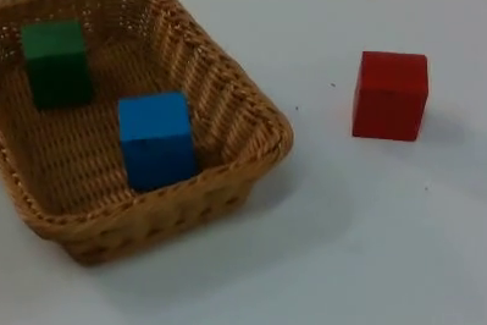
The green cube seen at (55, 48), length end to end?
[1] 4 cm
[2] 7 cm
2
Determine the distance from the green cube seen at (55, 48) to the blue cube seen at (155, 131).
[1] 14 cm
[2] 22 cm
1
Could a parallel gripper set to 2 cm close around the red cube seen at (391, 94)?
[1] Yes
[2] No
2
